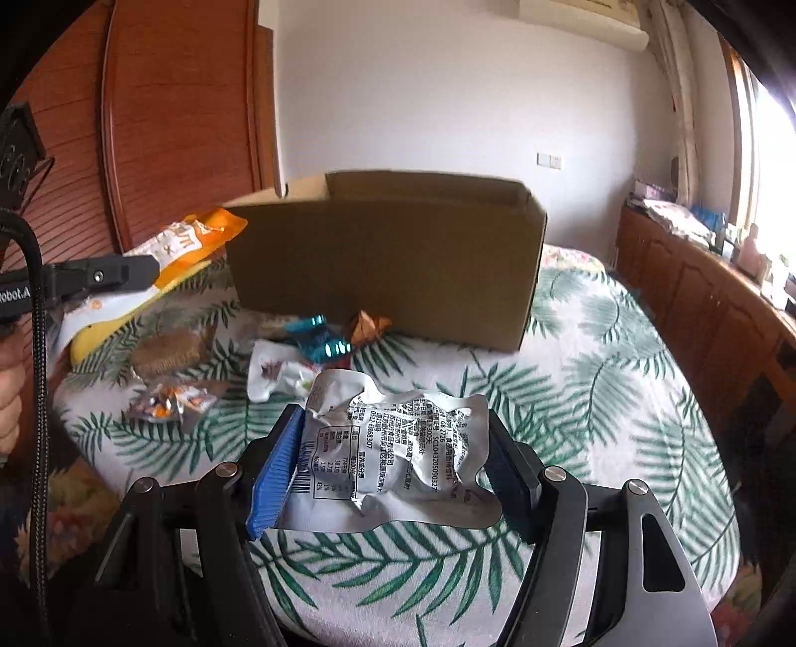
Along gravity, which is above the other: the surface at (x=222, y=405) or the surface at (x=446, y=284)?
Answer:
the surface at (x=446, y=284)
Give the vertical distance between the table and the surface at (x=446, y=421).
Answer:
79 mm
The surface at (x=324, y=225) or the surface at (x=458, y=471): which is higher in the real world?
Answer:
the surface at (x=324, y=225)
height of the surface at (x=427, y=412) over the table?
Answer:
80 mm
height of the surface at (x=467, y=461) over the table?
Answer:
77 mm
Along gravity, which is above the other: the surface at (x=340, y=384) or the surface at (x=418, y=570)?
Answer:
the surface at (x=340, y=384)
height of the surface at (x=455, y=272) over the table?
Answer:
68 mm
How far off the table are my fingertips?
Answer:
59 mm
